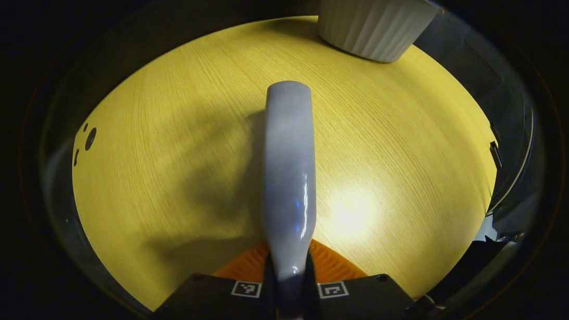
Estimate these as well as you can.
For the bare yellow wood-grain desktop located at 177,147 and point 258,276, whose distance to the camera is larger?

The bare yellow wood-grain desktop located at 177,147.

How much depth separates the broom handle located at 289,173 from point 205,147?

2.2 inches.

Distance from the broom handle located at 289,173 to the bare yellow wood-grain desktop located at 177,147?

5.5 inches.

farther from camera: point 220,74 or point 268,263?

Point 220,74.

Is point 322,288 further away from the camera than point 166,259? Reply YES or NO.

NO.

Can you estimate how far point 166,259 is from point 325,290?

7.3 inches.

